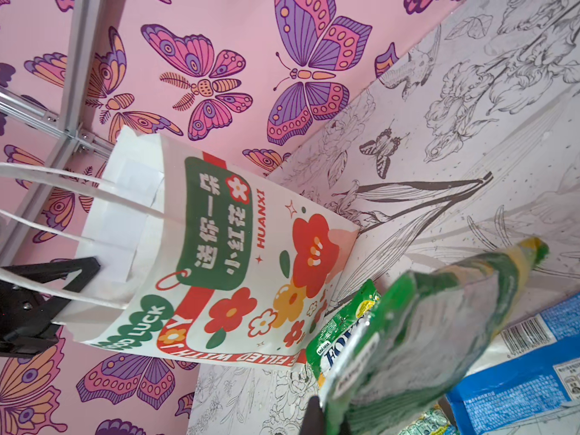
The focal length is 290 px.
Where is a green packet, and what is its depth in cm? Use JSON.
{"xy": [326, 346], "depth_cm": 35.9}
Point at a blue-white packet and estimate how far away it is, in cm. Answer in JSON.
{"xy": [566, 356], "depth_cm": 19.7}
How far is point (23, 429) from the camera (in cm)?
49.7
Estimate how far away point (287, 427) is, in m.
0.390
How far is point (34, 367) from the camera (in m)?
0.526
